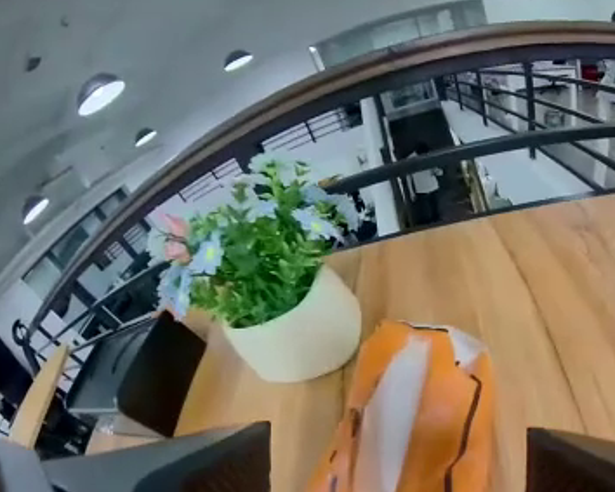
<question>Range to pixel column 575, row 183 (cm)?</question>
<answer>The depth is 111.1 centimeters.</answer>
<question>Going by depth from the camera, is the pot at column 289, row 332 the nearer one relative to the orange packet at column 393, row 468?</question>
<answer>No</answer>
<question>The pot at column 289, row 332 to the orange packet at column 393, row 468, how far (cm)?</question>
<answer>Just about 14.6 centimeters.</answer>
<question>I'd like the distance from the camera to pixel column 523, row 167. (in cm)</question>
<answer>It's roughly 173.3 centimeters from the lens.</answer>
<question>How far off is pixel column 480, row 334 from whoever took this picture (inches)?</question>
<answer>That's 7.1 inches.</answer>
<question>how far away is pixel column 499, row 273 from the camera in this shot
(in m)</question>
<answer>Looks like 0.219 meters.</answer>
